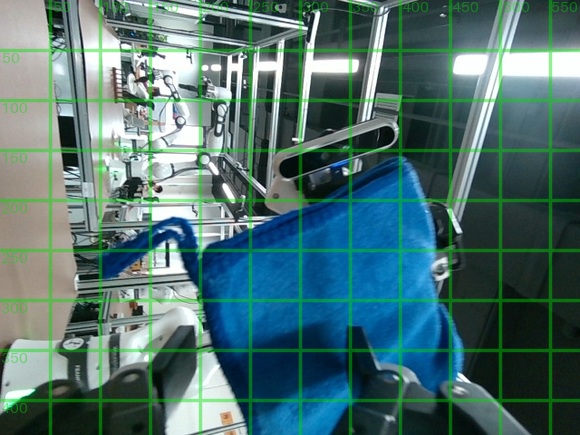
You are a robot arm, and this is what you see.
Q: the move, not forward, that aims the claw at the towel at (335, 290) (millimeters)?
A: 29 mm to the right, 33 mm up
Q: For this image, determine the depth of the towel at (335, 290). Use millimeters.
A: 153 mm
